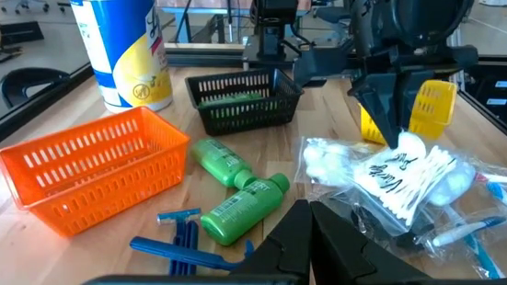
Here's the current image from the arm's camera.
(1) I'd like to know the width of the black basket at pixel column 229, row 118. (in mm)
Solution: 148
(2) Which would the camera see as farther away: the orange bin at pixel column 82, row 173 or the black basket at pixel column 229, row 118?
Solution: black basket
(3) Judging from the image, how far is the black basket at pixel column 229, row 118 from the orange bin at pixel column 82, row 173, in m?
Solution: 0.192
